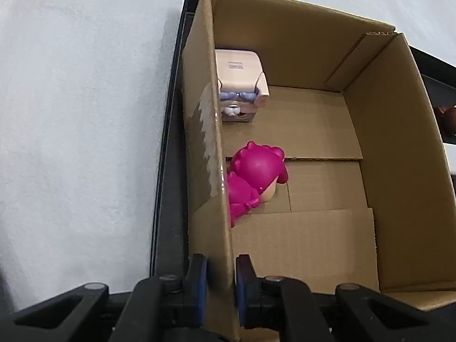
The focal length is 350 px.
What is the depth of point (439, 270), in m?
0.198
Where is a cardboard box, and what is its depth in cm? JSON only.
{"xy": [365, 209], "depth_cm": 27.1}
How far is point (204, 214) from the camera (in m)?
0.196
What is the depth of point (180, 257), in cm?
23.9
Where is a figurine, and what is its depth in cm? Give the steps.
Location: (257, 167)
Edges: (232, 158), (267, 201)
Apparent span = sqrt((267 - 232)^2 + (201 - 158)^2) = 55 px
Physical span: about 3.8 cm
Depth = focal length * physical span / apparent span = 350 * 3.8 / 55 = 24.2 cm
